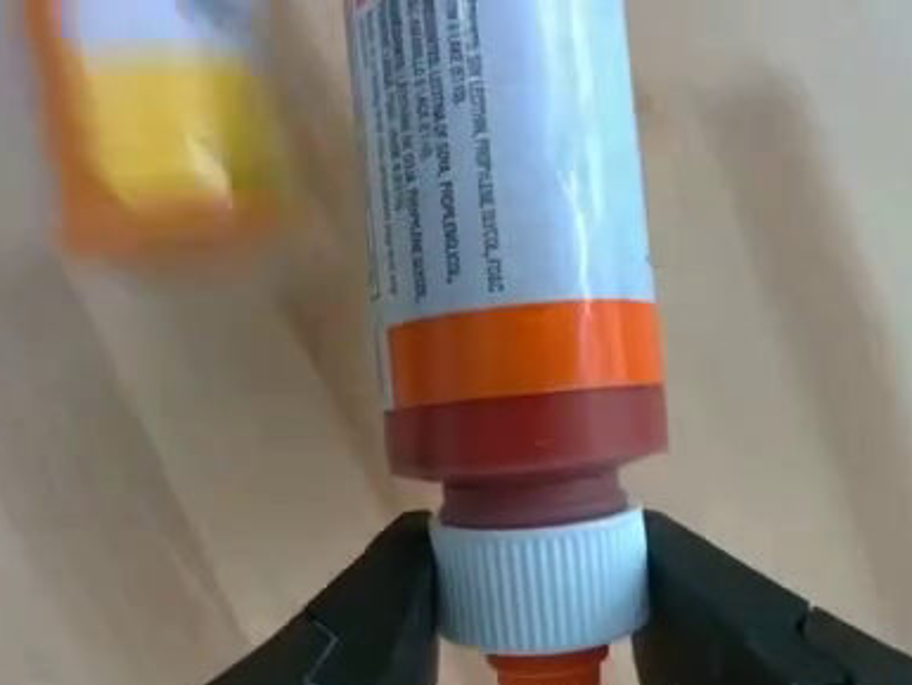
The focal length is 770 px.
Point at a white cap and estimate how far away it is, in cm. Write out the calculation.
Pixel: (538, 584)
Opposite edges: (538, 530), (545, 653)
Size in the image = sqrt((545 - 538)**2 + (653 - 530)**2) = 123 px
Physical size ~ 1.4 cm
Distance from the camera = focal length * physical size / size in the image = 770 * 1.4 / 123 = 8.8 cm
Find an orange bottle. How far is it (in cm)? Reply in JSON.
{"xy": [164, 150], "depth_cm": 10.7}
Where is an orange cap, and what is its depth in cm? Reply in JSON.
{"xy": [550, 683], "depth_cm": 9.4}
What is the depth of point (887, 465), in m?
0.153
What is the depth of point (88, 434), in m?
0.136
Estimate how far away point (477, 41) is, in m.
0.087
